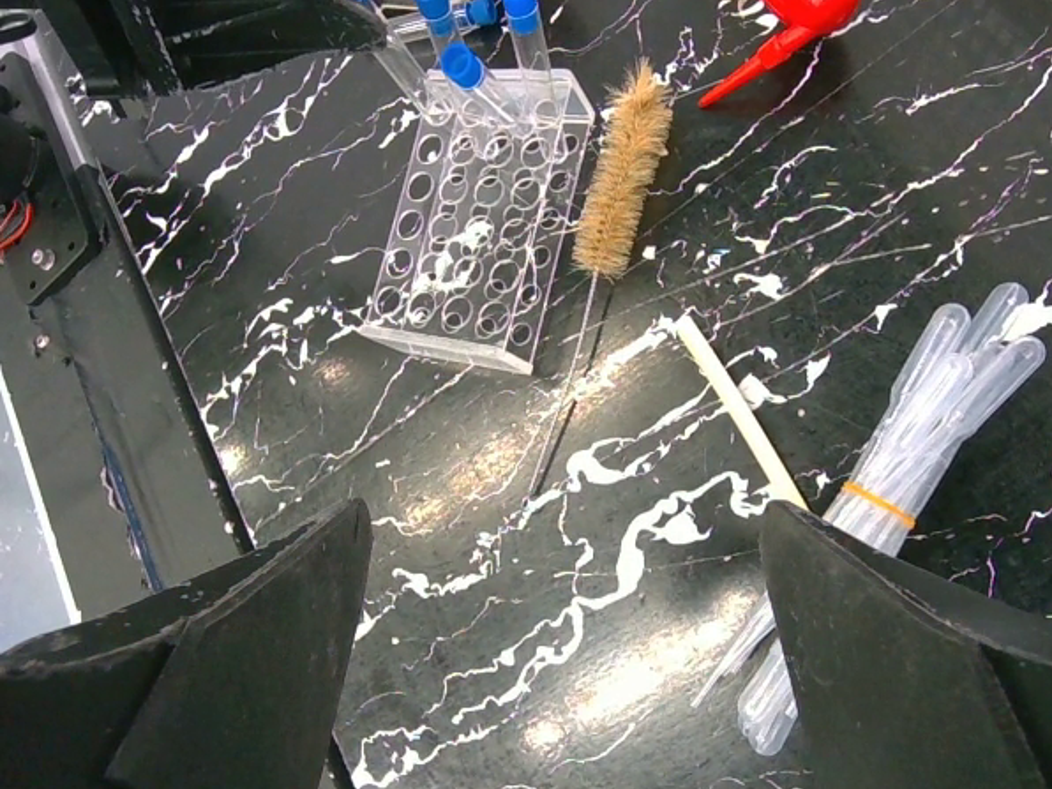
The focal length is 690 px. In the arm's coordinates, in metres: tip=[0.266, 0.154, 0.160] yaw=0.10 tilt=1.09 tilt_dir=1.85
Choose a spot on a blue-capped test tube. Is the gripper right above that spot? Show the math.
Blue-capped test tube: at (526, 30)
Going straight down, the gripper lands at: (686, 535)
Gap right in the picture ~ -0.041 m
Gap up in the picture ~ 0.193 m
Picture right, in the arm's axes = (cos(yaw), sin(yaw)) = (cos(0.10), sin(0.10)) = (0.995, 0.100)
Picture up, in the arm's axes = (-sin(yaw), cos(yaw)) = (-0.100, 0.995)
Move = gap right * picture right + gap up * picture up = -0.041 * (0.995, 0.100) + 0.193 * (-0.100, 0.995) = (-0.060, 0.188) m
Goal = tip + move = (0.266, 0.154) + (-0.060, 0.188) = (0.206, 0.342) m
Length of the move = sqrt((-0.060)**2 + 0.188**2) = 0.197 m
Lined up (within 0.02 m)? 0.197 >= 0.02, so no
